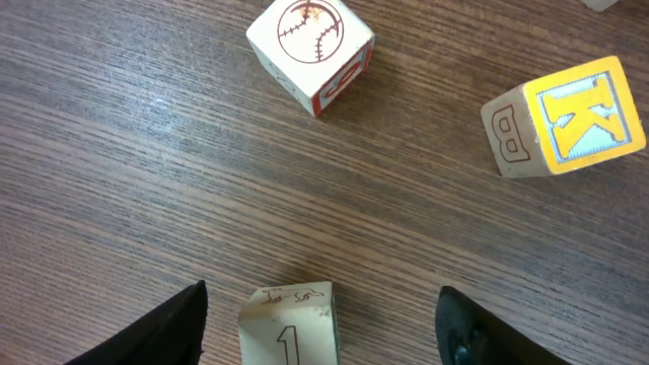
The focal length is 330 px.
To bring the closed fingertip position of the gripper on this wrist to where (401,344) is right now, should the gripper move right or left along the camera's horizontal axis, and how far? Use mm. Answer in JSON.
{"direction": "right", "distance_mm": 32}

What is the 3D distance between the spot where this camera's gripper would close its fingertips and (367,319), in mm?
46

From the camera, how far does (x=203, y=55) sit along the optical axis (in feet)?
0.451

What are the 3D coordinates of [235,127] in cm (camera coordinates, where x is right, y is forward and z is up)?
(-3.5, 13.6, 2.2)

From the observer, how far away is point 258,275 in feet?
0.439

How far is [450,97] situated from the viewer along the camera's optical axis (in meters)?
0.133

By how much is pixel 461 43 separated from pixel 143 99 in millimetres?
134

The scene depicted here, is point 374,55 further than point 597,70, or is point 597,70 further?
point 374,55

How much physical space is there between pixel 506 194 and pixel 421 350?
7.1 cm

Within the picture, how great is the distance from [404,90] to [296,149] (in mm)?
50

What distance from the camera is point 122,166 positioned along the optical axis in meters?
0.137

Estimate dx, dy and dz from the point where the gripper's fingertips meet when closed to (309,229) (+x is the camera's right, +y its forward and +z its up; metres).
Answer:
(-0.005, 0.039, 0.015)

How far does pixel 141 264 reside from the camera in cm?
13.6

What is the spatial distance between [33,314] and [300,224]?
0.119m

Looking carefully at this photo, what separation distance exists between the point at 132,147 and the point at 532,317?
177mm

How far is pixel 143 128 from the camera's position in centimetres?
13.8

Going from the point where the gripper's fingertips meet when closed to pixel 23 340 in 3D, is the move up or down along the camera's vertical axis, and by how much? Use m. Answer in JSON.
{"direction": "down", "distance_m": 0.032}

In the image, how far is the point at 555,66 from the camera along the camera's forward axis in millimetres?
131

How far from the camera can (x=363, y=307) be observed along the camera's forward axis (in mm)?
132

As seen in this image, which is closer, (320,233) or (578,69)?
(578,69)

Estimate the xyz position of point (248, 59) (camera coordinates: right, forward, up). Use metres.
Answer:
(-0.030, 0.136, 0.051)

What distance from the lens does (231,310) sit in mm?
134

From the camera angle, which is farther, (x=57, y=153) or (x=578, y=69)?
(x=57, y=153)

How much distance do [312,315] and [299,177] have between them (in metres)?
0.055

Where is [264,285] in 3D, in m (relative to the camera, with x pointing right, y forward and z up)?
(-0.023, 0.134, -0.042)
